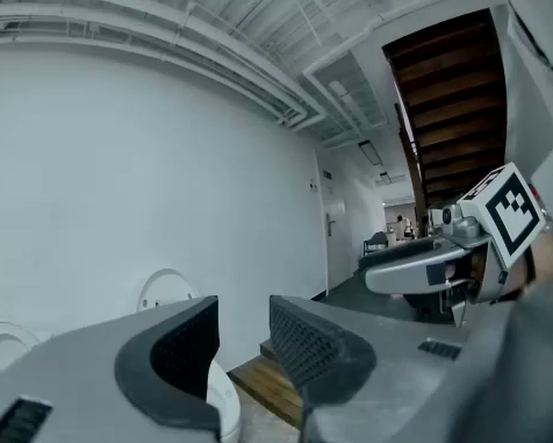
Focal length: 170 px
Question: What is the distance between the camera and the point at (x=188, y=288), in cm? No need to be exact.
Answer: 95 cm

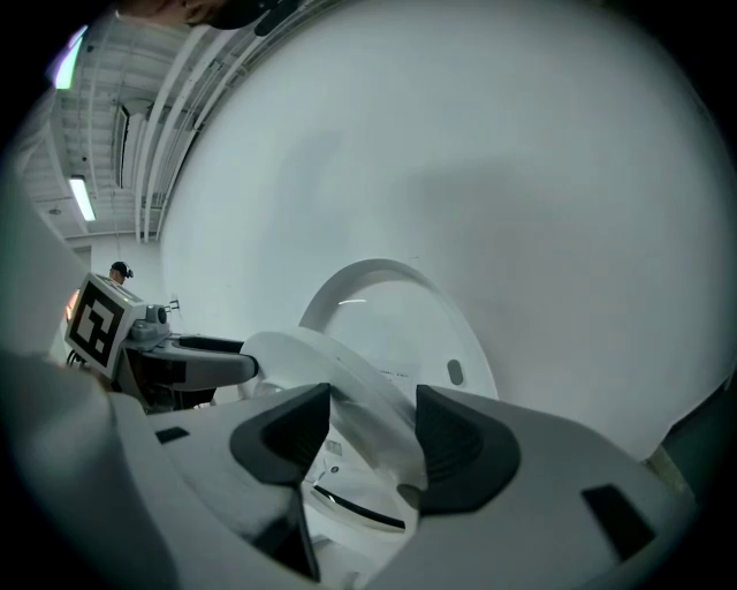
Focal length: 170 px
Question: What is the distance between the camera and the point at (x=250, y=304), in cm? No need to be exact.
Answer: 57 cm

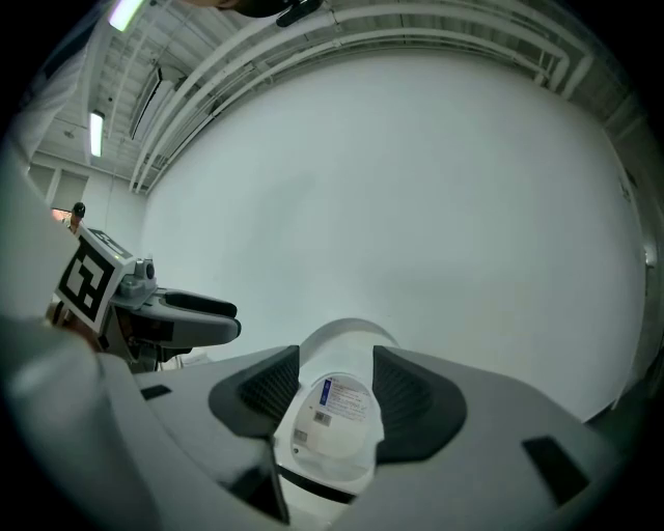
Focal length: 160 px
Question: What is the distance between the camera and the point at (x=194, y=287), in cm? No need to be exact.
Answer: 75 cm

